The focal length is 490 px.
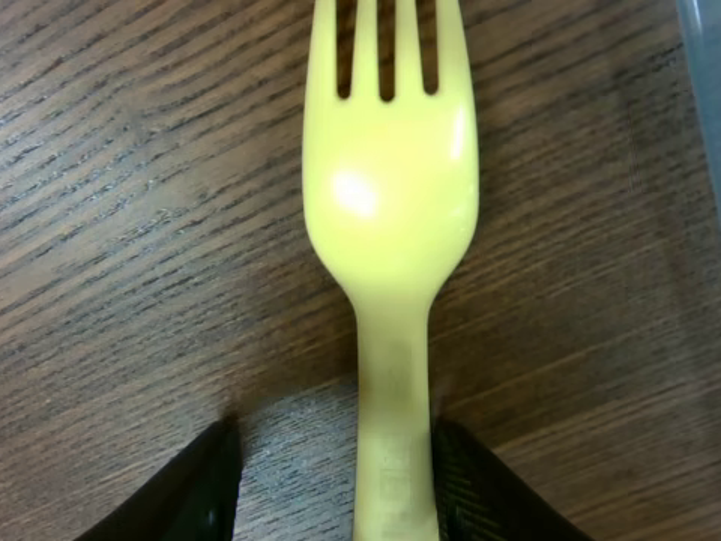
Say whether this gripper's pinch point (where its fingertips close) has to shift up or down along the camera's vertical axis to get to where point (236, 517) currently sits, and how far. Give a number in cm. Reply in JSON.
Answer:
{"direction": "down", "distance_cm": 1.8}

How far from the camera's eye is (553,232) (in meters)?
0.085

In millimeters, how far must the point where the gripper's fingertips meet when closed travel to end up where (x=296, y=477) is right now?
12

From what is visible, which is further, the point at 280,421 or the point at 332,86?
the point at 280,421

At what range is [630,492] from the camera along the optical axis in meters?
0.102

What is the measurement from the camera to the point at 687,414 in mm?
96

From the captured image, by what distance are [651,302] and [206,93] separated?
0.277 feet

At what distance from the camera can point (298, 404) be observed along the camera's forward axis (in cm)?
9.3

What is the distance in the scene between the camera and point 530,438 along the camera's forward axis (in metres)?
0.097

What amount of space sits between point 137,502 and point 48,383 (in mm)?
43

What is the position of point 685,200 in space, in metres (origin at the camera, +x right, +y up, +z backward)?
(0.054, 0.012, -0.083)

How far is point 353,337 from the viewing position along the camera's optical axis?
0.089 meters

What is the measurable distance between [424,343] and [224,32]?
59 millimetres

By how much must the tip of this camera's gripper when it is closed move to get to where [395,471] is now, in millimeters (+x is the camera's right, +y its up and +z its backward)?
(11, -1, 10)

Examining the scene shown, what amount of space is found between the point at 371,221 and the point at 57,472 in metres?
0.084

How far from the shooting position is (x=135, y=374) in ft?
0.297

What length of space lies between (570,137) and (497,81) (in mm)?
15

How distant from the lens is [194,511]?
0.221 feet

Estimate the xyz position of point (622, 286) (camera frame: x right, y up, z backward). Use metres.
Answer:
(0.046, -0.003, -0.088)

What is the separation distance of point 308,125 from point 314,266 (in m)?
0.025

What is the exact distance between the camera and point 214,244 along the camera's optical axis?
0.083m

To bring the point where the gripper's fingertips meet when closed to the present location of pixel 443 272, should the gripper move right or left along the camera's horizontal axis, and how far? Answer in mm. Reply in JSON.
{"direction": "right", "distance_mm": 18}

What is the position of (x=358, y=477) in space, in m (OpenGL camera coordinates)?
(-0.001, -0.037, -0.088)
